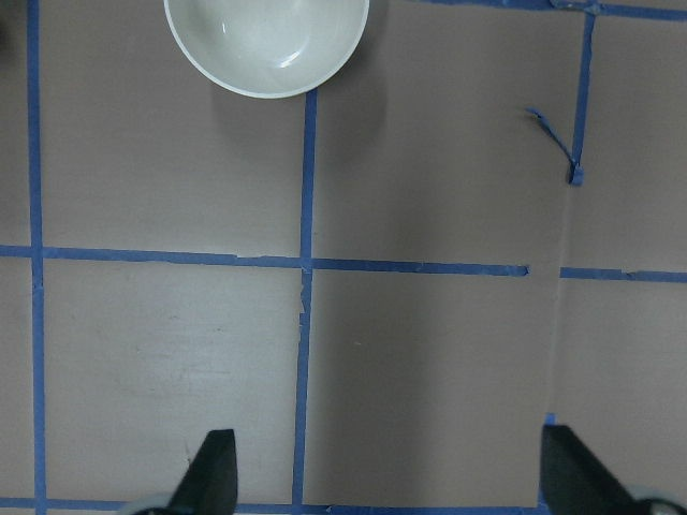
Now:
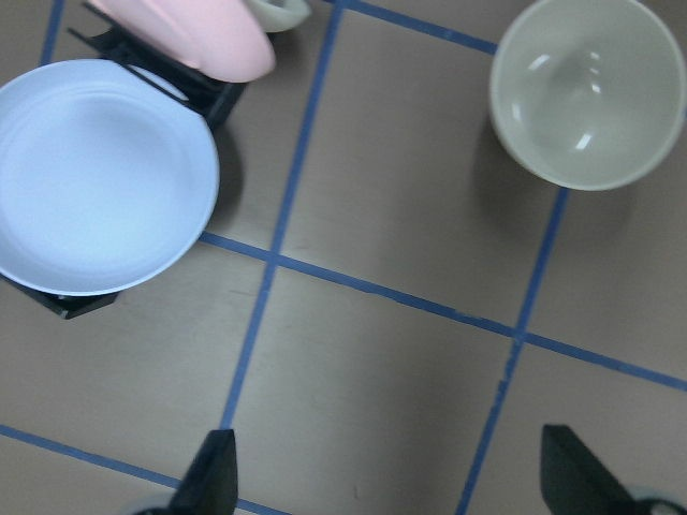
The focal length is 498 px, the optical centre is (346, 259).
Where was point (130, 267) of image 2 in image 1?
out of view
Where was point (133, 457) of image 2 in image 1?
out of view
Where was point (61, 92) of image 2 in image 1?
out of view
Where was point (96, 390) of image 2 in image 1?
out of view
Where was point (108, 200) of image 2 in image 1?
out of view
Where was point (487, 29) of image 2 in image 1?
out of view
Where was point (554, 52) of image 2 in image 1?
out of view
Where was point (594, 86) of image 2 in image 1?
out of view
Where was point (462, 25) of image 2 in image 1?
out of view
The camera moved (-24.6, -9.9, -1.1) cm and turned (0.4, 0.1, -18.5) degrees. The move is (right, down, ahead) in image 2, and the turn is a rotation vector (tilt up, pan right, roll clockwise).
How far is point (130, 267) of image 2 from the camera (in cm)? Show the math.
Match in image 1: out of view, so can't triangulate
Depth ~ 42.0 cm
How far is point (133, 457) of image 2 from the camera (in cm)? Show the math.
Match in image 1: out of view, so can't triangulate
Depth ~ 47.3 cm
